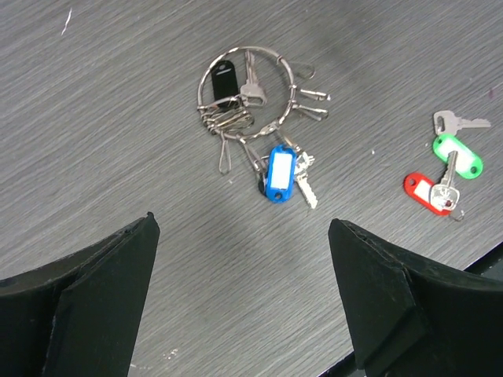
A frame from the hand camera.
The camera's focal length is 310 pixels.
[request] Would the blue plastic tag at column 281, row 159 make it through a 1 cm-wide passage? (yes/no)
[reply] No
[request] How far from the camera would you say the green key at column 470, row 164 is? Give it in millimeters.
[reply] 267
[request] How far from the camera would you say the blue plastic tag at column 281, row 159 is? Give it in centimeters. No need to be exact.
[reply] 25
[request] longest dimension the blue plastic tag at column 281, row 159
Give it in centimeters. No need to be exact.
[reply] 5
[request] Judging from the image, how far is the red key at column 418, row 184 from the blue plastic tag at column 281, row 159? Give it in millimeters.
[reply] 121
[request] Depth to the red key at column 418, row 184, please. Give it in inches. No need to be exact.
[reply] 10
